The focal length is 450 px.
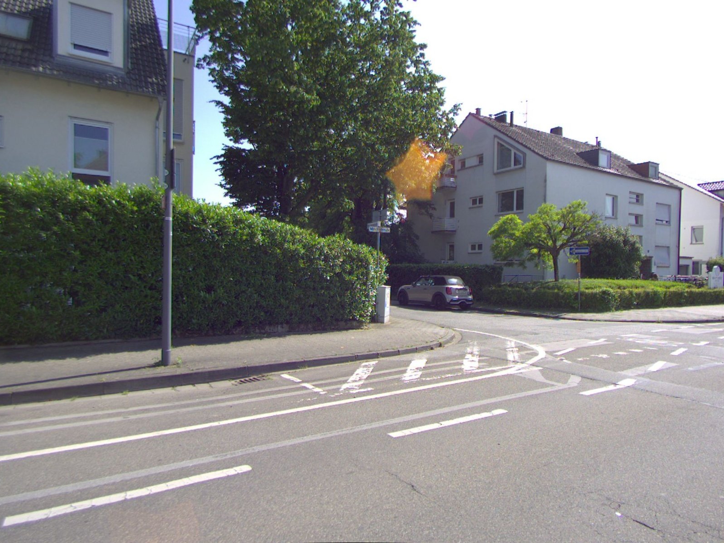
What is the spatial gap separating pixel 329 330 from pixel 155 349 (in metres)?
3.84

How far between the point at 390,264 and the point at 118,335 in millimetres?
19605

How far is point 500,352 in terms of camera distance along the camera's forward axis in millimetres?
8414

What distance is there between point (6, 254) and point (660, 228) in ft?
122

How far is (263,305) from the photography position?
32.2 ft

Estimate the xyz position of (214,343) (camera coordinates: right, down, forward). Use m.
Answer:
(-2.86, 1.34, 8.60)

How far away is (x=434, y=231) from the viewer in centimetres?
3273

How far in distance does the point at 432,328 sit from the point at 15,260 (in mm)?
8585

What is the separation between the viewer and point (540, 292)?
726 inches

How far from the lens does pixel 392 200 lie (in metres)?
36.1

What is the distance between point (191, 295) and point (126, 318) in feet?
4.03

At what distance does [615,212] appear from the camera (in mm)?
29076

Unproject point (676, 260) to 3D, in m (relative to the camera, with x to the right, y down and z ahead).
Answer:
(24.37, -0.83, 34.79)

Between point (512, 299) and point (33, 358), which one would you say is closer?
point (33, 358)

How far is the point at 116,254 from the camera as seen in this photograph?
26.7ft

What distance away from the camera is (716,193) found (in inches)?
1489

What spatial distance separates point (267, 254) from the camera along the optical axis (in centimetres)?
979

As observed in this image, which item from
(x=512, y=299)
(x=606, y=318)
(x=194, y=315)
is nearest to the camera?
(x=194, y=315)

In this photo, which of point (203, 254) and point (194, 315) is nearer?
point (194, 315)

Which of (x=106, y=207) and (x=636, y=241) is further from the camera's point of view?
(x=636, y=241)

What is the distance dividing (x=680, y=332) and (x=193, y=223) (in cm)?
1200

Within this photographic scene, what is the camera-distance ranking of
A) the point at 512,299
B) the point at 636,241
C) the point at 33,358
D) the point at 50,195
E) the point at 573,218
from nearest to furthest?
the point at 33,358 → the point at 50,195 → the point at 512,299 → the point at 573,218 → the point at 636,241

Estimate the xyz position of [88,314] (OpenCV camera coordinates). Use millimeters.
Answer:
(-5014, 752, 8130)
